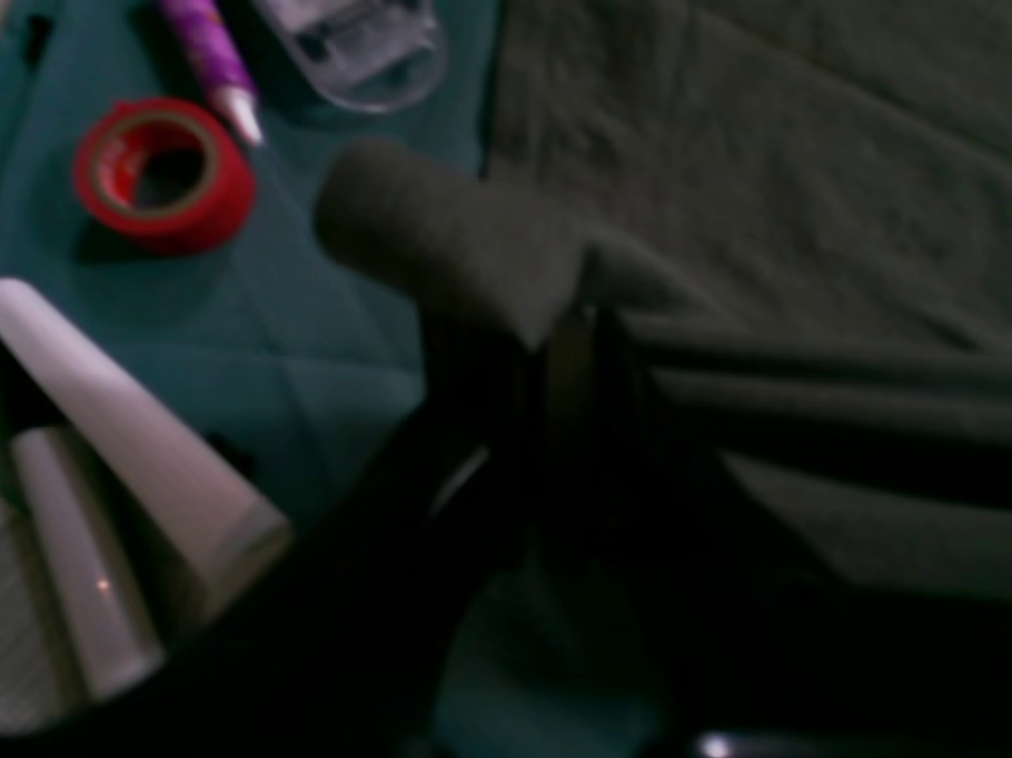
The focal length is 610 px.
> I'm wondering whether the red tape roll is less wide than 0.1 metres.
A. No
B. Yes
B
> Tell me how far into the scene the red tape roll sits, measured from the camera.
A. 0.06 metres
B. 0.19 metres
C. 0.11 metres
B
